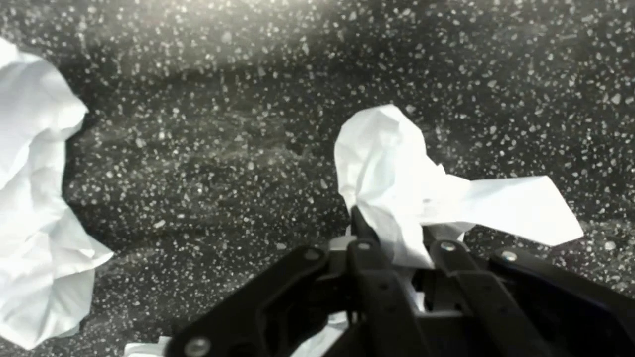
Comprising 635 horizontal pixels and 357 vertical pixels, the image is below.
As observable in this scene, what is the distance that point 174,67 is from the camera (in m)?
0.157

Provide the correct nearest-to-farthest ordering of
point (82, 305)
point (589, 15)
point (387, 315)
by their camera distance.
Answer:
1. point (387, 315)
2. point (589, 15)
3. point (82, 305)

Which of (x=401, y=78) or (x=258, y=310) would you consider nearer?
(x=258, y=310)

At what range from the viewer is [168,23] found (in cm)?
15.0

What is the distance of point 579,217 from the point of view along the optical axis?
6.73 inches

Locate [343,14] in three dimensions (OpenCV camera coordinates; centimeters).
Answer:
(1.0, -6.6, 14.5)

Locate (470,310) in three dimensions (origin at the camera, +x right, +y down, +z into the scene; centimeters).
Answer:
(3.6, 3.1, 8.7)

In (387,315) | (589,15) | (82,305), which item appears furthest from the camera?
(82,305)

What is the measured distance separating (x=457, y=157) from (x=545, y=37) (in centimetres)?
5.7

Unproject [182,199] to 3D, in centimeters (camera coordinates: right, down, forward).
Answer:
(-6.8, 0.9, 18.1)

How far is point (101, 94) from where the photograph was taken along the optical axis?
163 millimetres

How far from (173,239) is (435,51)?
155 millimetres

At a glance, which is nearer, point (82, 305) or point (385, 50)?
point (385, 50)

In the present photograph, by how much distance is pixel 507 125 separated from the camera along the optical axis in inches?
6.18

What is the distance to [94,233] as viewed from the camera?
192 mm

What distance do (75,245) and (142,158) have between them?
48 mm

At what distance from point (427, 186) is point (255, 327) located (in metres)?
0.087

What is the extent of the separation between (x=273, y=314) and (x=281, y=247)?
94 millimetres

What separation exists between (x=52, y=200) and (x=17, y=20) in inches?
3.06

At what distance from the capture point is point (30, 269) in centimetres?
15.2

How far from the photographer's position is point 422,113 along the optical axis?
0.516ft

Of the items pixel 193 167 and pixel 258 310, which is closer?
pixel 258 310

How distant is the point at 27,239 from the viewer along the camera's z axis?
0.496 ft
